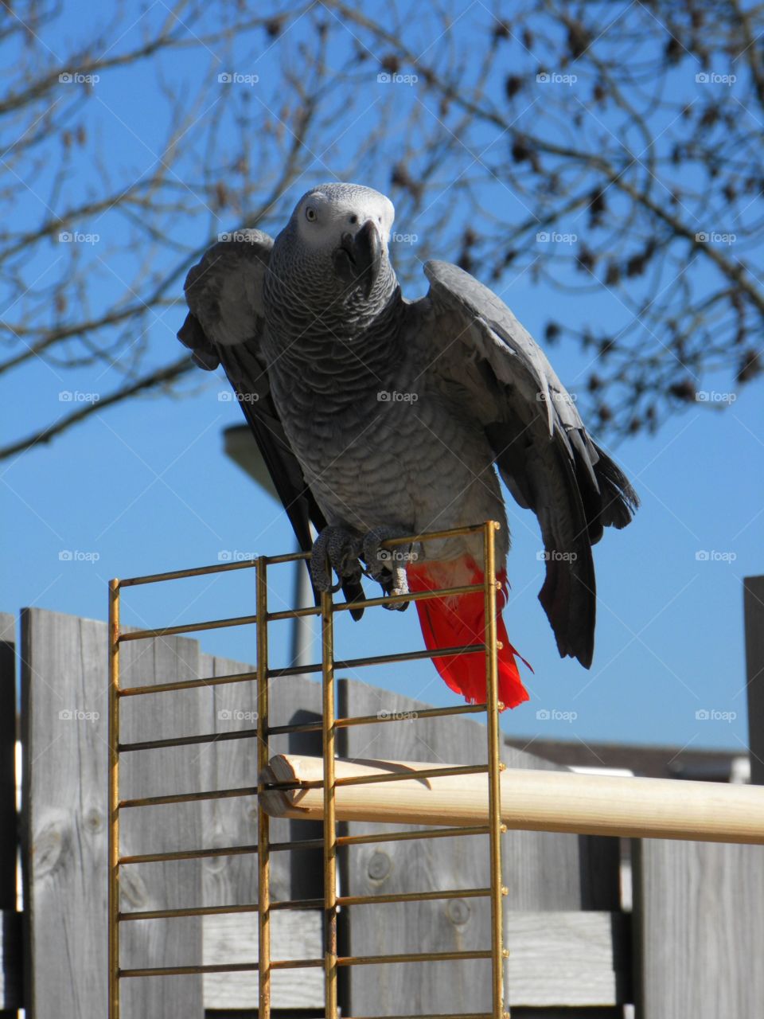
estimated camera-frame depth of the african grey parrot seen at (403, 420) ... 85.6 cm.
